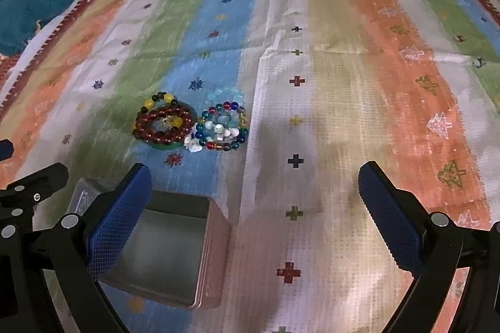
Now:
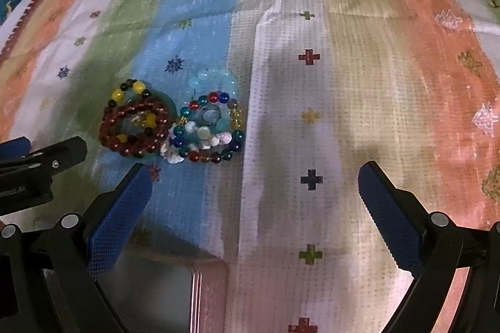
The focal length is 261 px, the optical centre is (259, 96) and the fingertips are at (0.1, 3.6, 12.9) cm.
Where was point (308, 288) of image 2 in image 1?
[292, 238]
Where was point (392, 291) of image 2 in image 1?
[361, 247]
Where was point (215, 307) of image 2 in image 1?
[219, 259]
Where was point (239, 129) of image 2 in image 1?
[244, 127]
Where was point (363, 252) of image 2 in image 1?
[335, 213]
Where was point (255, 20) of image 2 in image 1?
[258, 54]
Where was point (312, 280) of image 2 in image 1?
[296, 232]
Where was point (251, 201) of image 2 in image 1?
[251, 177]
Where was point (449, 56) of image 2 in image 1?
[408, 80]
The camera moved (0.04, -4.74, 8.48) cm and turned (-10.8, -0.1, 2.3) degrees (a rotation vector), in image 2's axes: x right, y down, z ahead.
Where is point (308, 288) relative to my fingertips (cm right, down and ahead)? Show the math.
Match in image 1: (292, 238)
Lens distortion: too large to triangulate
Estimated depth ~ 14.2 cm
Right of the camera ~ 3.4 cm
Down from the camera ~ 13.4 cm
From the fingertips = (right, down, depth) - fingertips = (3.4, 13.4, 14.2) - (0.1, 3.6, 12.9) = (3.3, 9.8, 1.3) cm
Would the fingertips close on that exact spot? no
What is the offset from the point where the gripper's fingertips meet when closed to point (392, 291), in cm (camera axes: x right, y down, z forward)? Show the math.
Match in image 1: (361, 247)
Lens distortion: too large to triangulate
Estimated depth ~ 13.3 cm
Right of the camera ~ 9.8 cm
Down from the camera ~ 14.4 cm
From the fingertips = (right, down, depth) - fingertips = (9.8, 14.4, 13.3) - (0.1, 3.6, 12.9) = (9.7, 10.8, 0.4) cm
Would the fingertips close on that exact spot? no
